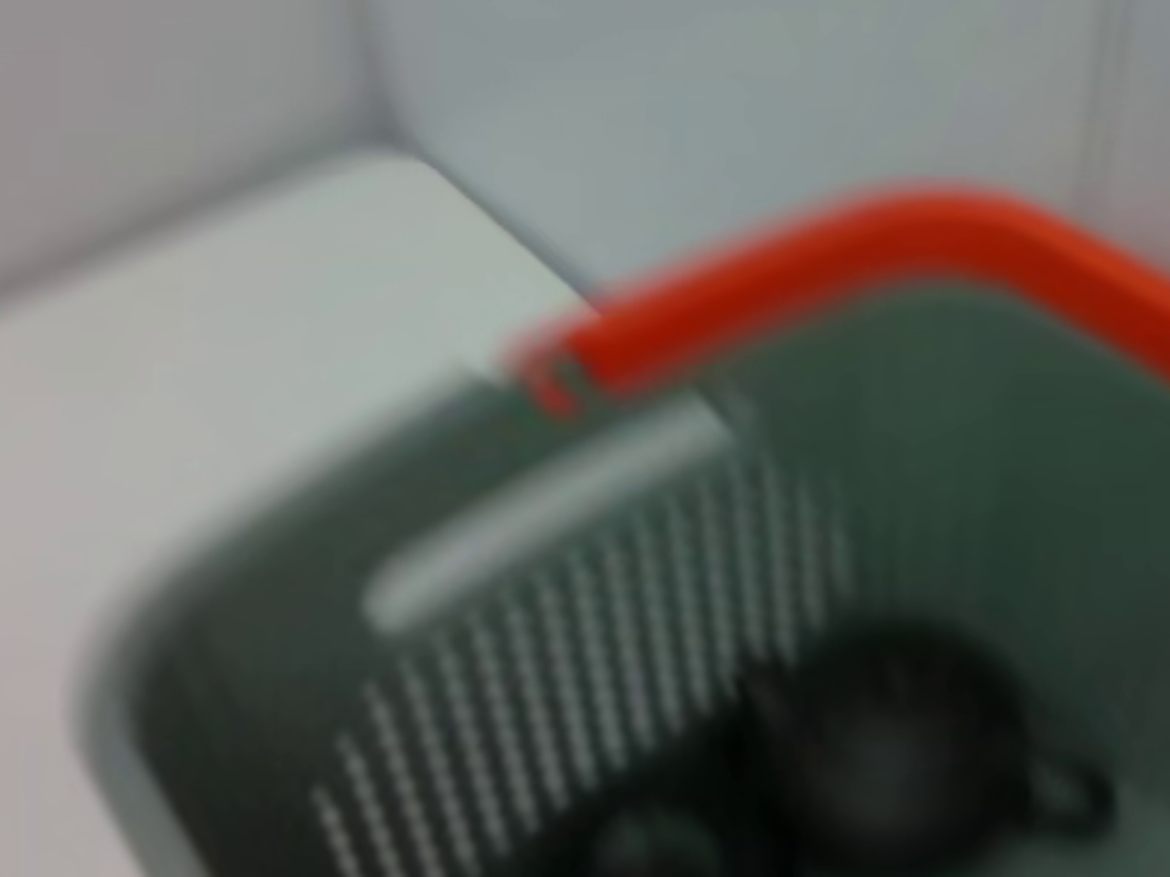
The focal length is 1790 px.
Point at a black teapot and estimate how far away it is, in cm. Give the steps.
Position in the image: (907, 759)
Edge pixels: (899, 622), (957, 864)
Apparent size = √((957 - 899)² + (864 - 622)²) = 249 px
Real size ≈ 7.2 cm
Depth = focal length × real size / apparent size = 1790 × 7.2 / 249 = 51.8 cm
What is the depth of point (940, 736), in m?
0.504
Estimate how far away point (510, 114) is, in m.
0.708
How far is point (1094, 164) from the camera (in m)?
0.458
